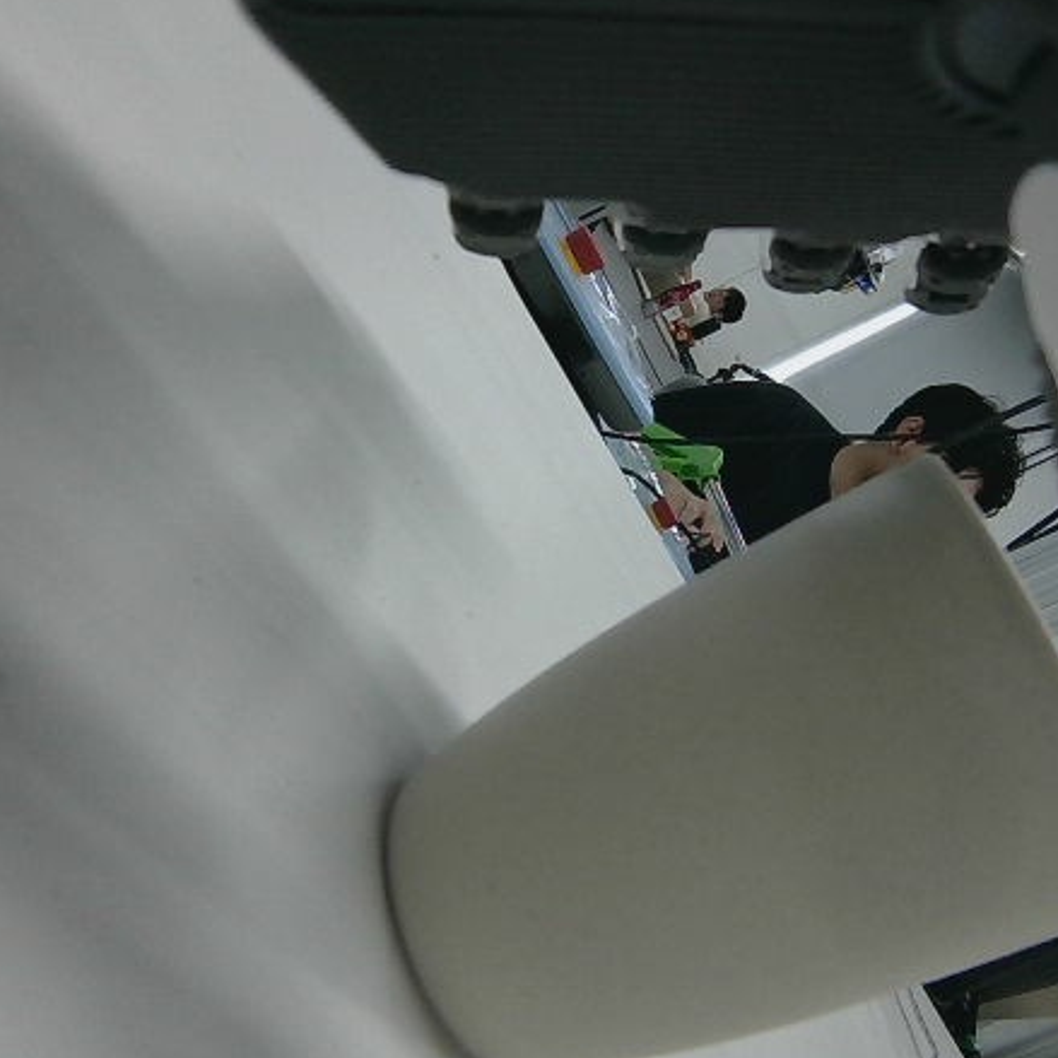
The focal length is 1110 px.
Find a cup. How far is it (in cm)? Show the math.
Position in the image: (770, 818)
Opposite edges: (645, 611), (831, 1011)
Size in pixels = sqrt((831 - 645)^2 + (1011 - 611)^2) = 441 px
Real size: about 6.5 cm
Distance = focal length * real size / size in pixels = 1110 * 6.5 / 441 = 16.4 cm
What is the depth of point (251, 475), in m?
0.20
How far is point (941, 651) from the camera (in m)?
0.15
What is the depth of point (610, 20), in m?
0.07
